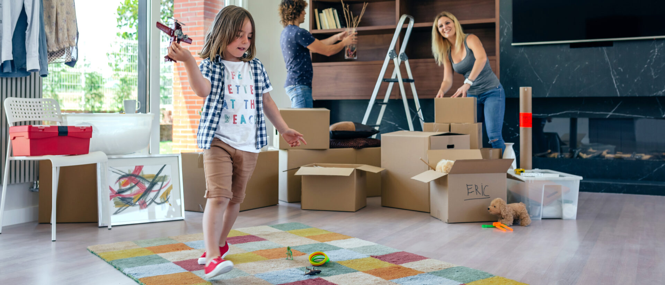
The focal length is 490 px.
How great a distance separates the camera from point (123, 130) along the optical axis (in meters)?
2.54

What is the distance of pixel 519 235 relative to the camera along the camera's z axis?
2.25 metres

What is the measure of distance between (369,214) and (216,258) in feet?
4.48

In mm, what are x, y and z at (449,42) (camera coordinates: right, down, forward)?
(808, -693, 3393)

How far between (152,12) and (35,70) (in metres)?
1.03

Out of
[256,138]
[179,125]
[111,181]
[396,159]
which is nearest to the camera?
[256,138]

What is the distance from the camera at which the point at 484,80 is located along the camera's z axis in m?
3.22

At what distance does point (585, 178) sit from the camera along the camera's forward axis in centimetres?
390

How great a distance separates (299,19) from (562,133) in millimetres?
2333

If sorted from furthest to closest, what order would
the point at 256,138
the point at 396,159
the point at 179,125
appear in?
the point at 179,125 → the point at 396,159 → the point at 256,138

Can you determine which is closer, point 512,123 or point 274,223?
point 274,223

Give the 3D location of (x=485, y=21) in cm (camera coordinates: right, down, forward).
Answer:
(119, -94, 382)

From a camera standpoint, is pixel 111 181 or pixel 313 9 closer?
pixel 111 181

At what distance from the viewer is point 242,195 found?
1.70m

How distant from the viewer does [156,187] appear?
2588 mm

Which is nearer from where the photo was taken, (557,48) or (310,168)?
(310,168)

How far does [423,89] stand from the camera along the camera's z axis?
396cm

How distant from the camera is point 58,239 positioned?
215 cm

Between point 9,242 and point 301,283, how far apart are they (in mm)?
1407

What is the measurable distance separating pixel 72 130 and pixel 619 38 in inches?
142

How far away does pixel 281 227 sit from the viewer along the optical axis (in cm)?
240

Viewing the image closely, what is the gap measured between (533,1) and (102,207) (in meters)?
3.35

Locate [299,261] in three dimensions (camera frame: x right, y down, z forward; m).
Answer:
(-0.12, 0.43, 1.78)
